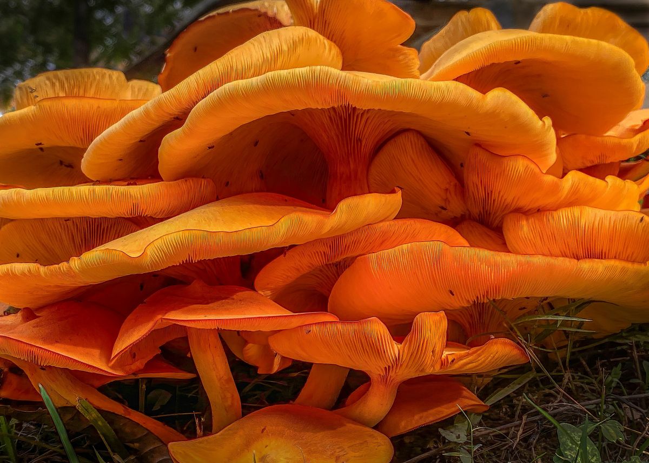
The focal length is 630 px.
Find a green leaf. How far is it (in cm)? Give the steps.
Location: (550, 317)
Edge pixels: (516, 319), (590, 319)
Size in pixels = 590 - 516 = 74 px
Physical size ≈ 2.3 cm
Depth = focal length × physical size / size in pixels = 630 × 2.3 / 74 = 19.6 cm
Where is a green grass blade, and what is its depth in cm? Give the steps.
Location: (103, 428)
Edge pixels: (78, 398), (126, 458)
Size in pixels = √((126 - 78)² + (458 - 398)²) = 77 px
Physical size ≈ 2.4 cm
Depth = focal length × physical size / size in pixels = 630 × 2.4 / 77 = 19.6 cm
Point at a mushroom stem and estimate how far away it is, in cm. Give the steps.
Location: (79, 389)
Edge pixels: (13, 360), (185, 439)
Size in pixels = √((185 - 13)² + (439 - 360)²) = 189 px
Physical size ≈ 6.0 cm
Depth = focal length × physical size / size in pixels = 630 × 6.0 / 189 = 20.0 cm
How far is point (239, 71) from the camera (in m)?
0.176
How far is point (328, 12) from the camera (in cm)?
20.0
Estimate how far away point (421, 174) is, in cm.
21.2
